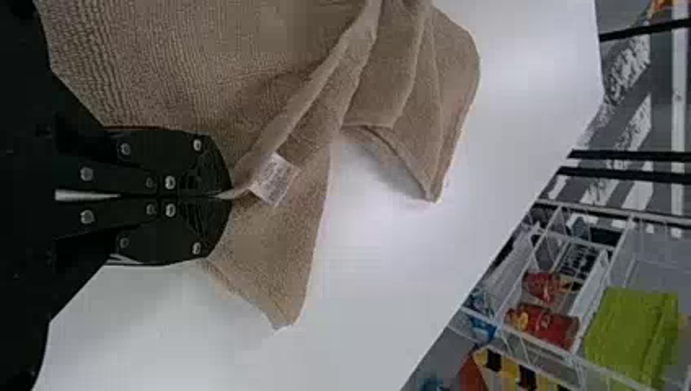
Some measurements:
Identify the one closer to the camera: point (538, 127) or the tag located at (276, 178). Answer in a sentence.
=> Depth-wise, of point (538, 127) and the tag located at (276, 178), the nearer is the tag located at (276, 178).
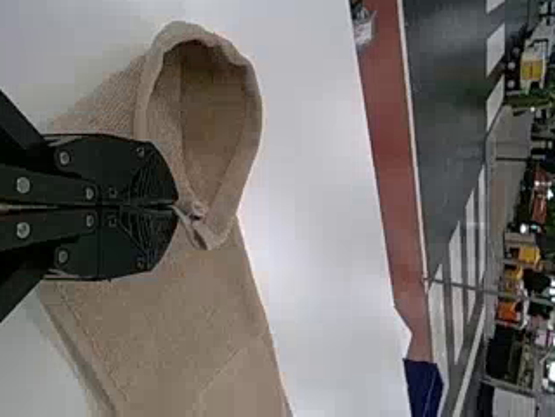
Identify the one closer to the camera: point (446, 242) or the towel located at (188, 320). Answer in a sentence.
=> Depth-wise, of point (446, 242) and the towel located at (188, 320), the nearer is the towel located at (188, 320).
